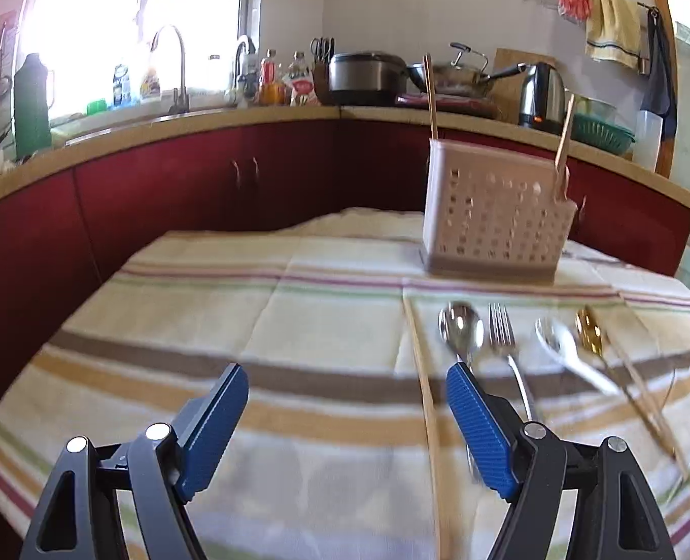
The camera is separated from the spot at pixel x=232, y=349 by 23.5 centimetres.
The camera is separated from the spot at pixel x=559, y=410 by 17.7 centimetres.
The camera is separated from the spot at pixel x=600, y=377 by 17.6 centimetres.
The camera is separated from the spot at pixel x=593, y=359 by 21.8 centimetres.
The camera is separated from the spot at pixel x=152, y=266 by 35.2 centimetres.
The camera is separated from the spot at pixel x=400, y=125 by 80.8 centimetres.
